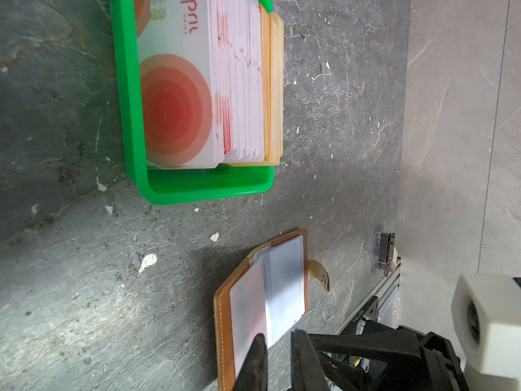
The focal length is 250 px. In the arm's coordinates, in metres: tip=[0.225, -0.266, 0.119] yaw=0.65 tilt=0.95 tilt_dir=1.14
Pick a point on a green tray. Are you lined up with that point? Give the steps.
Green tray: pixel (176, 191)
Going straight down, the gripper lands at: (151, 282)
Gap right in the image ≈ -0.003 m
Gap up in the image ≈ 0.057 m
Image right, in the arm's axes = (cos(yaw), sin(yaw)) = (cos(0.65), sin(0.65)) = (0.796, 0.605)
Image up, in the arm's axes = (-sin(yaw), cos(yaw)) = (-0.605, 0.796)
Move = gap right * image right + gap up * image up = -0.003 * (0.796, 0.605) + 0.057 * (-0.605, 0.796) = (-0.037, 0.044) m
New position = tip + move = (0.225, -0.266) + (-0.037, 0.044) = (0.188, -0.222) m
Length of the move = sqrt((-0.037)^2 + 0.044^2) = 0.057 m
Lined up (within 0.02 m)? 0.057 >= 0.02, so no
